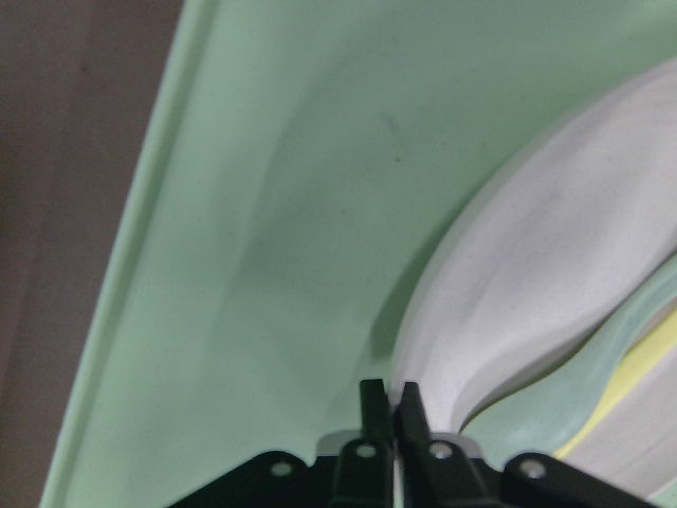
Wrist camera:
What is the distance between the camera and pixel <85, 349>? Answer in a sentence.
Its depth is about 145 millimeters.
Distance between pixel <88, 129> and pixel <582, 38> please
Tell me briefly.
roughly 146 millimeters
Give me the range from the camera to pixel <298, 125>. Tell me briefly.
About 138 millimeters from the camera.
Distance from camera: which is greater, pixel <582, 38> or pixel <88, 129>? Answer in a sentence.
Pixel <582, 38> is further.
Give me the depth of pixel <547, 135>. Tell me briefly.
Looks like 156 millimeters.
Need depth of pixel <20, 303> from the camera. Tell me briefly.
Close to 135 millimeters.
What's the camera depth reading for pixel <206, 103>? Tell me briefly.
Approximately 127 millimeters.
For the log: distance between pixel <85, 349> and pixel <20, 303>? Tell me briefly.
About 22 millimeters apart.
